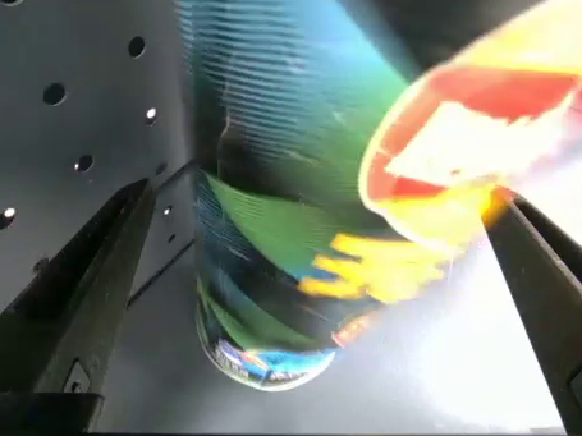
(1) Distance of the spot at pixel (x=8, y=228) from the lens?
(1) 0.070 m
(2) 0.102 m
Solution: (2) 0.102 m
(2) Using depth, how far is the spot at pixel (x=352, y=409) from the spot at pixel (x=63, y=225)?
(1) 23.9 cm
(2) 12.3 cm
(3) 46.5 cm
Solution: (2) 12.3 cm
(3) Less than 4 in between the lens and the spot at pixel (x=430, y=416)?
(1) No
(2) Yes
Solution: (1) No
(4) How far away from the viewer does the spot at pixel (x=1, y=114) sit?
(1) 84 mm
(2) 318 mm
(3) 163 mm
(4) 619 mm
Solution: (1) 84 mm
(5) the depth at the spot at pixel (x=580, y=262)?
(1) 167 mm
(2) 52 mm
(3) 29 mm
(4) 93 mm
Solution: (4) 93 mm
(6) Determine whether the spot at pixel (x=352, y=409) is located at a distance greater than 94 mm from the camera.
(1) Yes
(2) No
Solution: (1) Yes
